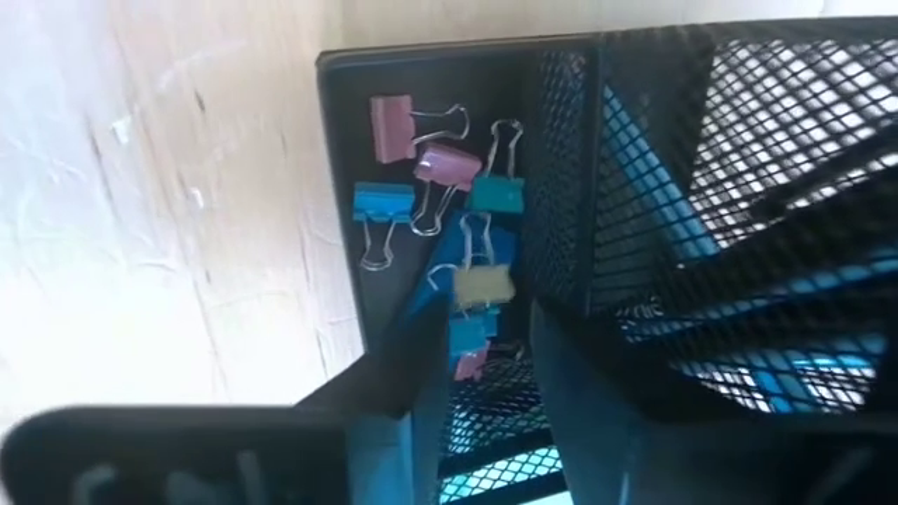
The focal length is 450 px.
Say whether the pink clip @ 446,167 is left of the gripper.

Yes.

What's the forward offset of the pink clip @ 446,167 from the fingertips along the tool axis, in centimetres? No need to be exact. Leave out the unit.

2

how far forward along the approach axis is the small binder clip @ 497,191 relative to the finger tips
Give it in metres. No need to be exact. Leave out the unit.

0.02

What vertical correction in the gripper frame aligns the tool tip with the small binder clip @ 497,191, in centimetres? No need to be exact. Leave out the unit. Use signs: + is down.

-3

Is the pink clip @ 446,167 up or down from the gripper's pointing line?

up

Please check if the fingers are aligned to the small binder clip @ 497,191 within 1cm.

No.

